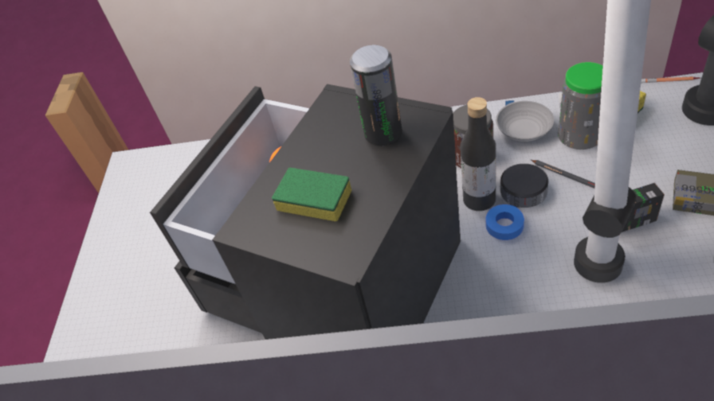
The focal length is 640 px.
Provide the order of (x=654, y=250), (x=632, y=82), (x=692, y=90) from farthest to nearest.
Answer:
1. (x=692, y=90)
2. (x=654, y=250)
3. (x=632, y=82)

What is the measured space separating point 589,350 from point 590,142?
66.8 centimetres

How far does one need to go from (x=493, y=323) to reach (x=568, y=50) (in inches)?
47.30

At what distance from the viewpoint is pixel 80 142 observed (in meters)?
2.060

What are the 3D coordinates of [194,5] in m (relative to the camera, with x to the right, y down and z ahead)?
(-0.381, -0.457, 1.506)

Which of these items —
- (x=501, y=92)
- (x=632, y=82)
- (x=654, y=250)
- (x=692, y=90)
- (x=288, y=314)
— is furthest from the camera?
(x=501, y=92)

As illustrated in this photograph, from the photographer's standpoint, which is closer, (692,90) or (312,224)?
(312,224)

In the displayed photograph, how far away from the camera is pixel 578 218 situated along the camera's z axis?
1.124 meters

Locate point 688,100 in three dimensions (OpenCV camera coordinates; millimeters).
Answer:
(632, -190, 1221)

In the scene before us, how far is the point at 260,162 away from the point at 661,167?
2.376ft

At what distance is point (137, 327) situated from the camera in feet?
3.671

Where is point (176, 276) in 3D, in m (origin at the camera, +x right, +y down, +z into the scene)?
(-0.332, 0.140, 1.180)

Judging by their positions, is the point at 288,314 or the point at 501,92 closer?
the point at 288,314

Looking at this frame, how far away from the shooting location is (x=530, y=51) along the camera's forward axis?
162.4cm

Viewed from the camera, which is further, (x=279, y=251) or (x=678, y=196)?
(x=678, y=196)

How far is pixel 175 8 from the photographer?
150.9 centimetres

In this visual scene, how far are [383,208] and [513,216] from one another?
0.401 meters

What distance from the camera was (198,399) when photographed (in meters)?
0.689

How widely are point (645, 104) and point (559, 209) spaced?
12.99 inches

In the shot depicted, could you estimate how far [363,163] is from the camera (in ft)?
2.836

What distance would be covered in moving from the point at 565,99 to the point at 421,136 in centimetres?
41.6

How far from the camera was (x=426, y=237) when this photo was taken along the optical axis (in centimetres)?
93.7

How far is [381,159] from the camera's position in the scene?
86.4cm
